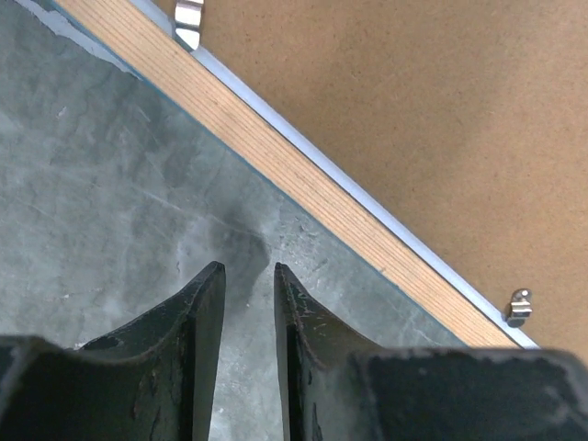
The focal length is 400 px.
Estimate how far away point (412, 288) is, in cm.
15.5
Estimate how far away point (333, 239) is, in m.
0.167
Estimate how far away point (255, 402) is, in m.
0.177
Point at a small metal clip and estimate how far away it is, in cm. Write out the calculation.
Position in the image: (518, 308)
Edge pixels: (511, 326), (528, 289)
Size in the image = √((528 − 511)² + (326 − 289)²) = 41 px
True size ≈ 2.0 cm
Distance = focal length × true size / size in the image = 400 × 2.0 / 41 = 19.5 cm
